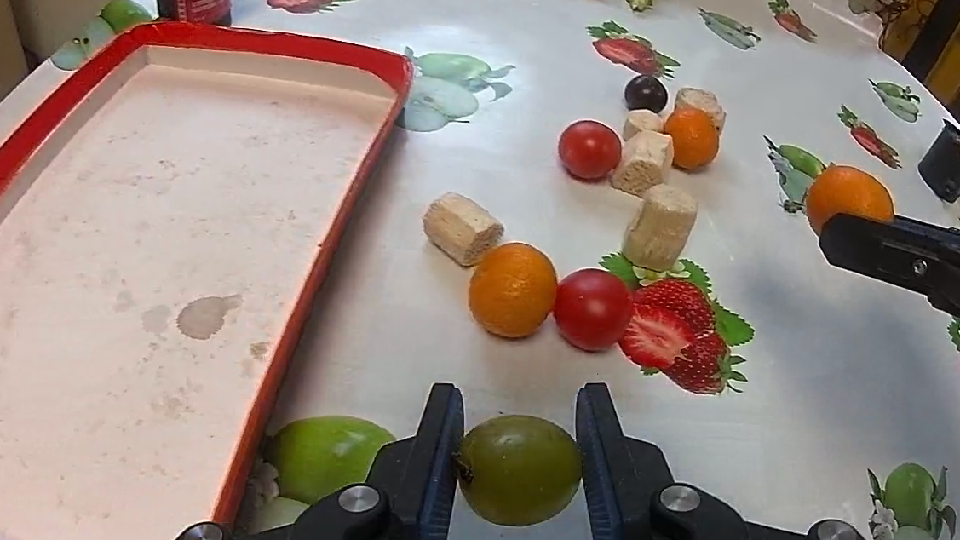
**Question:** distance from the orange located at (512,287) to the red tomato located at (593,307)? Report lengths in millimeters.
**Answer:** They're about 32 mm apart.

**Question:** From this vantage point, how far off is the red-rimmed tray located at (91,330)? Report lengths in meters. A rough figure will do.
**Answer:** That's 0.16 m.

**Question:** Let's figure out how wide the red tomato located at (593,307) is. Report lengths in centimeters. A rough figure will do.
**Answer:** About 3 cm, judging by the image.

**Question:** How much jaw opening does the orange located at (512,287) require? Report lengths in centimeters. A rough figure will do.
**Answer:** Close to 3 cm.

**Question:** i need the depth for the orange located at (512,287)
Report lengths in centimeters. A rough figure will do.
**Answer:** It's roughly 19 cm from the lens.

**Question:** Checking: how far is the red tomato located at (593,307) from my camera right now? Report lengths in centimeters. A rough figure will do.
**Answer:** It's about 20 cm away.

